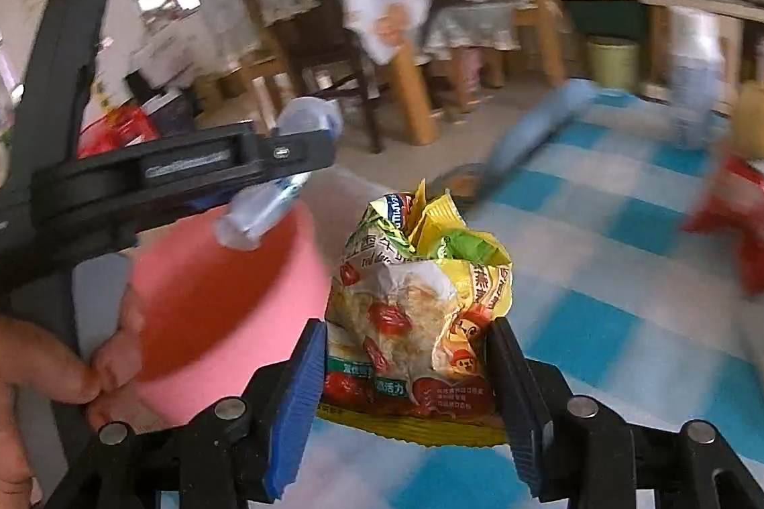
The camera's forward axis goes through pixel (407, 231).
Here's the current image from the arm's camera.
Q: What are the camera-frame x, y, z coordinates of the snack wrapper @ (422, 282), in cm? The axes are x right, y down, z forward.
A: [0.2, 1.4, 10.2]
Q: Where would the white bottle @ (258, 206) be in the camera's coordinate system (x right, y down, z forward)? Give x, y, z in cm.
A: [-7.3, -0.9, 18.6]
